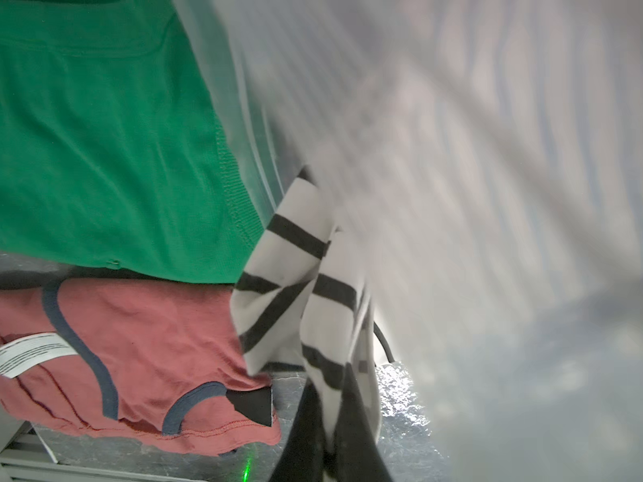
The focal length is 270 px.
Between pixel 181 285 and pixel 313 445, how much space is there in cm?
18.3

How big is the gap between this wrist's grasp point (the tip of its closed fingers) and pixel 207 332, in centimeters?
15.5

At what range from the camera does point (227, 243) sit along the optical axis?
0.188m

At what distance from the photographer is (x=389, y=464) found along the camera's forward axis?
28.9cm

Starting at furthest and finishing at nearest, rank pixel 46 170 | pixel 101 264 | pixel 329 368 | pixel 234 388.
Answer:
pixel 234 388 > pixel 101 264 > pixel 46 170 > pixel 329 368

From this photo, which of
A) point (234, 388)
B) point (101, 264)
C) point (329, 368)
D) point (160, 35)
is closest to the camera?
point (329, 368)

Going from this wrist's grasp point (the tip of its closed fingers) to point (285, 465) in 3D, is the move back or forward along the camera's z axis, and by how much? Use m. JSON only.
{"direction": "back", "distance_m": 0.036}

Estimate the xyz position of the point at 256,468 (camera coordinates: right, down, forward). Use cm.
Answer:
(-7.4, 24.8, 32.1)

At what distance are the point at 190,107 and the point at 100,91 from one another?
5.8 cm

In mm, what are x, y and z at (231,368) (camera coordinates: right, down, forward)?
(-75, 99, 230)

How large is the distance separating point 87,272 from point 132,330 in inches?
2.29

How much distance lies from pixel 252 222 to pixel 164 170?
6.2 centimetres

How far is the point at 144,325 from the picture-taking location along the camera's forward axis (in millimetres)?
226

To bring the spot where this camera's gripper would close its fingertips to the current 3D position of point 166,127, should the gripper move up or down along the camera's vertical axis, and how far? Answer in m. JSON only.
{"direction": "up", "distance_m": 0.112}

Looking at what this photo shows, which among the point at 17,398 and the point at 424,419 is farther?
the point at 17,398

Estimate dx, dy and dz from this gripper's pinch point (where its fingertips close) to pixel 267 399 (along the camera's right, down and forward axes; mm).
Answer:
(-50, 81, 144)

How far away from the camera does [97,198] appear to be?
0.632ft

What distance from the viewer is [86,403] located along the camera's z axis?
28.2 centimetres

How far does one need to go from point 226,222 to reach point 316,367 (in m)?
0.126

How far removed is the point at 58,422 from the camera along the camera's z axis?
299mm

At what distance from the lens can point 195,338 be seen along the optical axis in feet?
0.733

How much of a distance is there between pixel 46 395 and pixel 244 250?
27.9 cm

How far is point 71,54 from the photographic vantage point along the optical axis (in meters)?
0.158

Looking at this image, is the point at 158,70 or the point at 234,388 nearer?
the point at 158,70

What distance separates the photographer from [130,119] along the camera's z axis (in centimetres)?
16.7

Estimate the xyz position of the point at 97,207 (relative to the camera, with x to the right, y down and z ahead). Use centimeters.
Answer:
(-15.9, -2.2, 19.6)

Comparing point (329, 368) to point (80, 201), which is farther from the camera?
point (80, 201)
